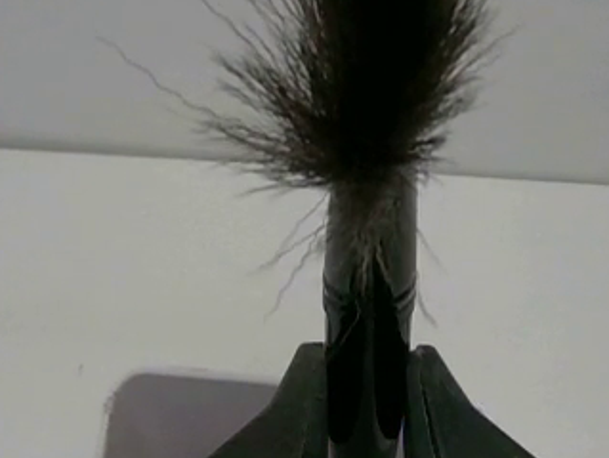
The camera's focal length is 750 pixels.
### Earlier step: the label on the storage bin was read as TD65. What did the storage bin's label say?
The storage bin's label said TD65.

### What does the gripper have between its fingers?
It is holding the stem of a dark, bushy brush-like object.

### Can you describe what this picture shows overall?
A dark brush-like object with a bushy, frayed top and a grey stem stands upright in the middle of the view, between two dark gripper fingers. Behind it is a plain white surface with a greyer area above. A grey shape with a rounded corner is partly visible at the bottom left.

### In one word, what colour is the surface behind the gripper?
White

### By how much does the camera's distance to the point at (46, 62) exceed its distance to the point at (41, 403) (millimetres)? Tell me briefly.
I'd say 72 mm.

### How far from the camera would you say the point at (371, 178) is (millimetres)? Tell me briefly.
That's 87 mm.

